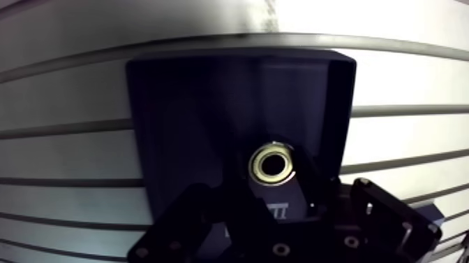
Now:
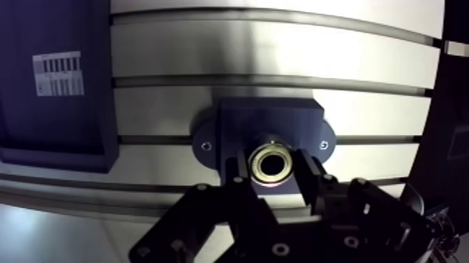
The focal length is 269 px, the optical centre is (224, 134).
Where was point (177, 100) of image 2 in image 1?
hidden
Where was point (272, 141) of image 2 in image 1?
moved
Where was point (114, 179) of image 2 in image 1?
out of view
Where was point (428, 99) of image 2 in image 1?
out of view
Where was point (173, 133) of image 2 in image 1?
hidden
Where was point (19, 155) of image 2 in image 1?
out of view
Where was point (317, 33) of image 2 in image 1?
[448, 164]
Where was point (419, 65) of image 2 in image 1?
out of view
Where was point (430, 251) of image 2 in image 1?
on the gripper
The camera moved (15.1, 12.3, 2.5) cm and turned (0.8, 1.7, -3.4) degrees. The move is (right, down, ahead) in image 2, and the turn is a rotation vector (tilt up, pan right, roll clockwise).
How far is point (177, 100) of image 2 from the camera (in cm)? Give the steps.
Same point in image 1: hidden, so can't triangulate
Estimated depth ≈ 20.4 cm
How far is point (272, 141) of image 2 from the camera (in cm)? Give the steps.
Same point in image 1: it moved, so can't triangulate
Estimated depth ≈ 17.6 cm
